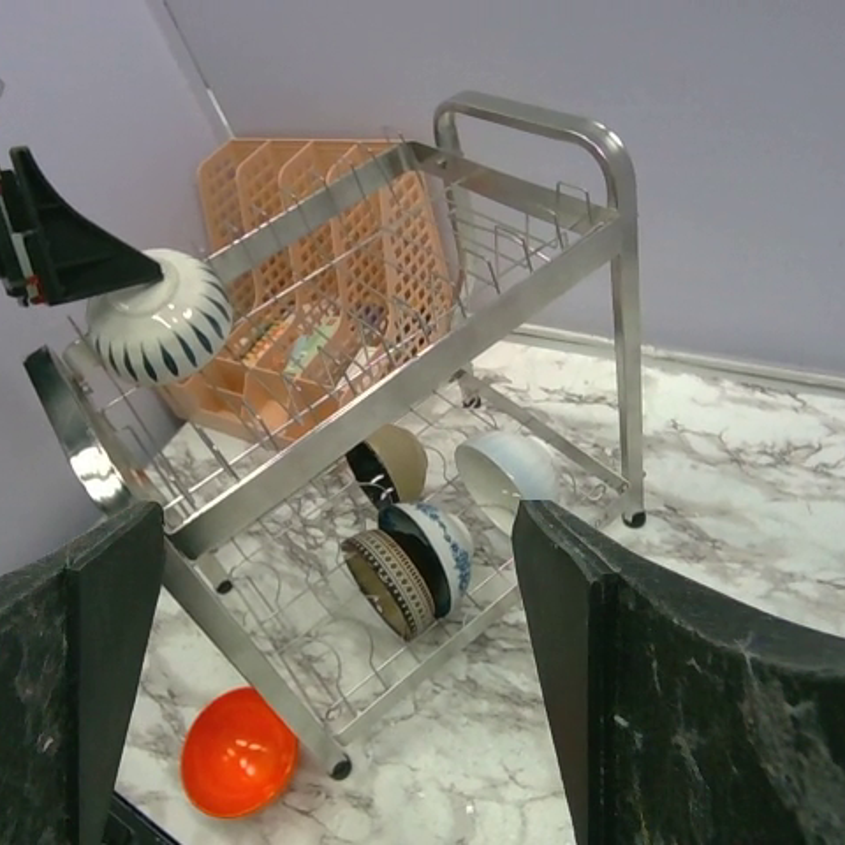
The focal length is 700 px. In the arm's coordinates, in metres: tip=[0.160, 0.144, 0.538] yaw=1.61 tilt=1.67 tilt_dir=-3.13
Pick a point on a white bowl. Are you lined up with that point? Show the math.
White bowl: pixel (154, 333)
Spot straight below the gripper: below the picture
Offset right in the picture ≈ -0.189 m
Offset up in the picture ≈ 0.309 m
Picture right, in the arm's axes = (cos(yaw), sin(yaw)) = (cos(1.61), sin(1.61)) = (-0.039, 0.999)
Picture up, in the arm's axes = (-sin(yaw), cos(yaw)) = (-0.999, -0.039)
Move = offset right · picture right + offset up · picture up = -0.189 · (-0.039, 0.999) + 0.309 · (-0.999, -0.039) = (-0.301, -0.201) m
Goal = tip + move = (0.160, 0.144) + (-0.301, -0.201) = (-0.141, -0.057) m
Length of the move = √((-0.301)² + (-0.201)²) = 0.362 m
Lined up (within 0.02 m)? 0.362 ≥ 0.02, so no
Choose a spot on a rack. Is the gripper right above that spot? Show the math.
Rack: pixel (259, 502)
Spot straight below the gripper: below the picture
Offset right in the picture ≈ -0.110 m
Offset up in the picture ≈ 0.166 m
Picture right, in the arm's axes = (cos(yaw), sin(yaw)) = (cos(1.61), sin(1.61)) = (-0.039, 0.999)
Picture up, in the arm's axes = (-sin(yaw), cos(yaw)) = (-0.999, -0.039)
Move = offset right · picture right + offset up · picture up = -0.110 · (-0.039, 0.999) + 0.166 · (-0.999, -0.039) = (-0.162, -0.116) m
Goal = tip + move = (0.160, 0.144) + (-0.162, -0.116) = (-0.002, 0.028) m
Length of the move = √((-0.162)² + (-0.116)²) = 0.199 m
Lined up (within 0.02 m)? 0.199 ≥ 0.02, so no
